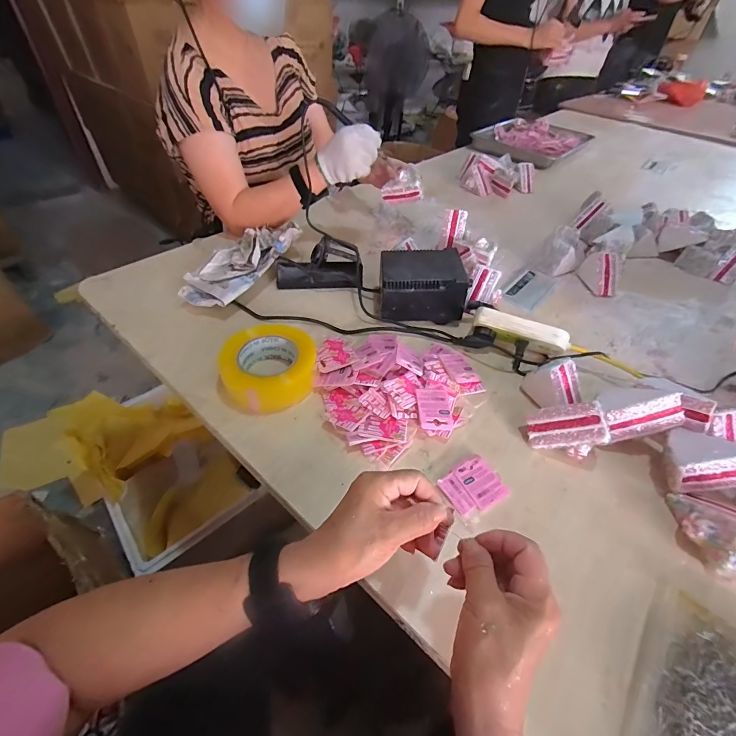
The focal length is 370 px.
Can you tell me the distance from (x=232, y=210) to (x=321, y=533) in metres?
0.752

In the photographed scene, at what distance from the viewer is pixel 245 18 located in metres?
0.760

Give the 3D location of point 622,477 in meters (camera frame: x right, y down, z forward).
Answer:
(0.325, 0.141, 0.474)

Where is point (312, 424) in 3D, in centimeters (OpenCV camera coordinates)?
(-7.4, 7.6, 49.7)

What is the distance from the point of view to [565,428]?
0.462 meters

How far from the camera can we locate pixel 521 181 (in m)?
1.178

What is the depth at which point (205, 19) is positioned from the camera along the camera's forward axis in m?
0.774

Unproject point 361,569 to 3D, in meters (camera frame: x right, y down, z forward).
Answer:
(-0.005, 0.145, 0.267)

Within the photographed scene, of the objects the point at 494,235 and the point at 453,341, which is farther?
the point at 494,235

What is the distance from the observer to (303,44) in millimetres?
2205

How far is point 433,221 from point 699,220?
2.305ft

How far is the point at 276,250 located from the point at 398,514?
0.587 meters

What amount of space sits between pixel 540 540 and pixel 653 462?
0.218m

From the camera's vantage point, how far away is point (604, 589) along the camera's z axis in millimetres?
380

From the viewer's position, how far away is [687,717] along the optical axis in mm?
304

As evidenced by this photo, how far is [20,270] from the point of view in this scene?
166.8cm

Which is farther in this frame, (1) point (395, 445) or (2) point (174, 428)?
(2) point (174, 428)

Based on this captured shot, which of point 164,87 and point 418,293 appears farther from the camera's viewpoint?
point 164,87

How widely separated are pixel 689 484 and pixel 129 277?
0.925 meters

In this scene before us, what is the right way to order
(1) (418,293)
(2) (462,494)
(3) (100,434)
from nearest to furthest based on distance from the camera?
(2) (462,494) < (1) (418,293) < (3) (100,434)

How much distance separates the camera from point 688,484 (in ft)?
1.451

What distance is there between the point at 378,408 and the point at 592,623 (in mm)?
312

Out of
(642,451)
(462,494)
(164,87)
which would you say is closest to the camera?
(462,494)
